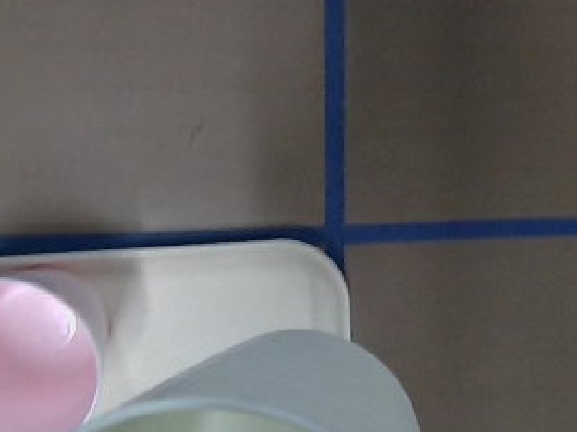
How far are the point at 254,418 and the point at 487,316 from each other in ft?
0.881

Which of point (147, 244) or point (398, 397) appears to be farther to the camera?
point (147, 244)

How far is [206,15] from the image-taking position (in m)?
0.429

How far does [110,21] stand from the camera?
42.7 centimetres

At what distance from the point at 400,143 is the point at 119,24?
0.148 metres

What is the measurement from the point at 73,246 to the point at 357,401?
29.7 centimetres

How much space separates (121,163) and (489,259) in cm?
19.5

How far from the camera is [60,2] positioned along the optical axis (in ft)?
1.394

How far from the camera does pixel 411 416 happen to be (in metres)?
0.199

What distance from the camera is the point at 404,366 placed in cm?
45.4

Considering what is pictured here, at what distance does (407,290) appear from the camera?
45.0cm

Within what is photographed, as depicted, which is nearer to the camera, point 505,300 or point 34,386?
point 34,386

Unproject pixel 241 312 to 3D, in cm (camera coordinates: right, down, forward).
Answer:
(-2.4, 5.0, 44.4)

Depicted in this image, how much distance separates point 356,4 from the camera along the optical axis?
0.431 m

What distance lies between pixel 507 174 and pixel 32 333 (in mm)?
253

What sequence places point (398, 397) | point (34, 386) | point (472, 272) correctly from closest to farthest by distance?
point (398, 397) → point (34, 386) → point (472, 272)

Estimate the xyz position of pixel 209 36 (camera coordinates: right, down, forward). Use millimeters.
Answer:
(-38, -88, 430)

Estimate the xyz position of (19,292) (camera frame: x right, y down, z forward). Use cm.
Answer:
(-13.0, 3.8, 43.4)

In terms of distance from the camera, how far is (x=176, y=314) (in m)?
0.442

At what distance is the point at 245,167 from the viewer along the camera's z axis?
1.437 ft

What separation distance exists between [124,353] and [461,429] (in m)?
0.184

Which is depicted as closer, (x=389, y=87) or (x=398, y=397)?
(x=398, y=397)

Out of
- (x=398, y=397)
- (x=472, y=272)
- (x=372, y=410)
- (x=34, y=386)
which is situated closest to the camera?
(x=372, y=410)
